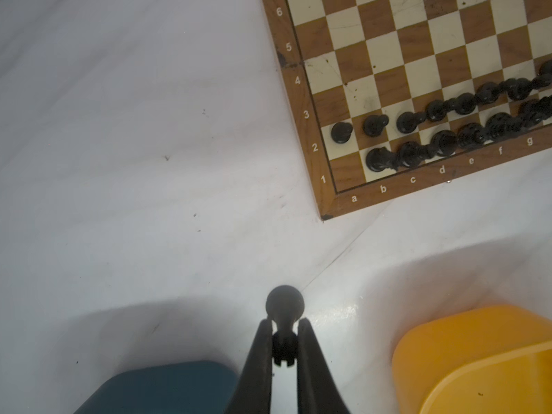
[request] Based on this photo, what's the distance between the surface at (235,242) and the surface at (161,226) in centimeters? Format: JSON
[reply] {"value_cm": 6.8}
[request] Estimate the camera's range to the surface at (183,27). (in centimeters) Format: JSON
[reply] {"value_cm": 19.5}
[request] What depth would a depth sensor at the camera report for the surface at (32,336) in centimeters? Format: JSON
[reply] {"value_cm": 23.0}
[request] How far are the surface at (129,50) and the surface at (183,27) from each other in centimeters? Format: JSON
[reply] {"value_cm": 4.9}
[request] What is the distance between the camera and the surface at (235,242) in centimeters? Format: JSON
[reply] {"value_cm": 21.5}
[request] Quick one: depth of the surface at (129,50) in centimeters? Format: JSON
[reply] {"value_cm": 19.9}
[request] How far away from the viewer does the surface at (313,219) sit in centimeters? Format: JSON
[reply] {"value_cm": 21.1}
